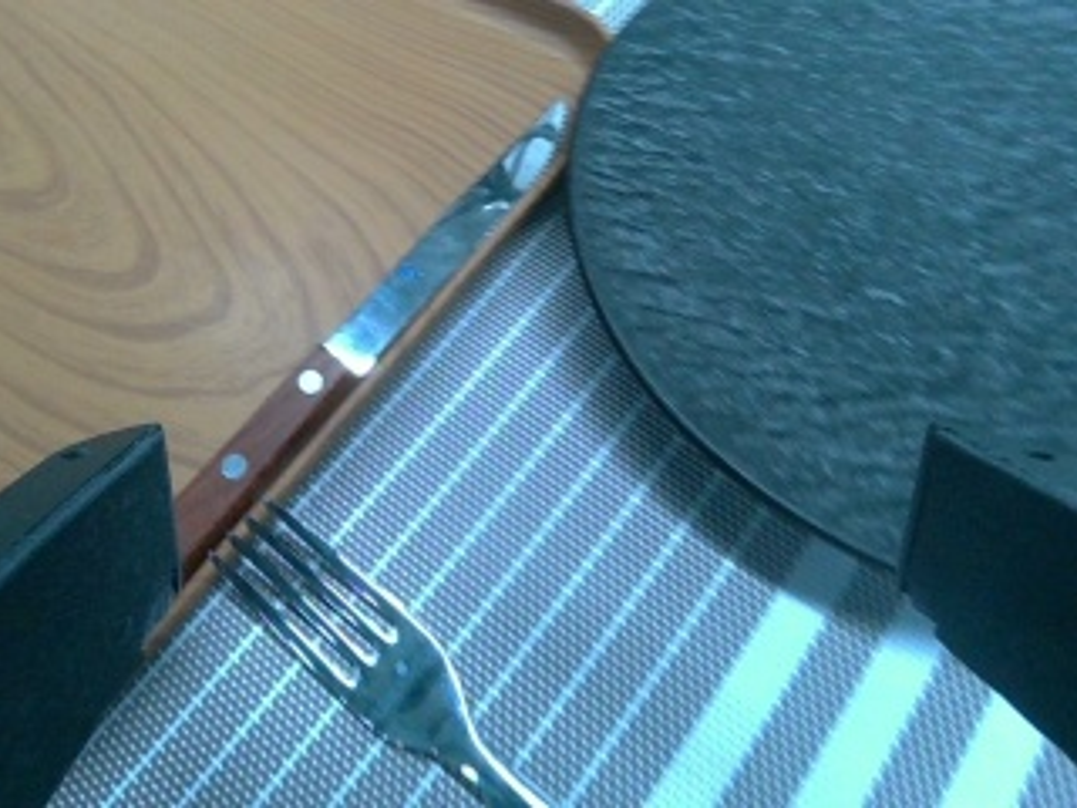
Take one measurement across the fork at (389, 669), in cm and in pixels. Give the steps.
Physical span ≈ 2.3 cm
Edges: (350, 709), (426, 633)
Span in pixels = √((426 − 350)² + (709 − 633)²) = 107 px
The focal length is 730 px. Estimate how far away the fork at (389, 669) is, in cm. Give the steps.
Depth = focal length × physical span / span in pixels = 730 × 2.3 / 107 = 15.7 cm
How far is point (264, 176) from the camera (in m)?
0.221
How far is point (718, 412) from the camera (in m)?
0.160
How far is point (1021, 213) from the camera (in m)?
0.188
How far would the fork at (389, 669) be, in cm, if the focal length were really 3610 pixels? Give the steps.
Depth = focal length × physical span / span in pixels = 3610 × 2.3 / 107 = 77.6 cm
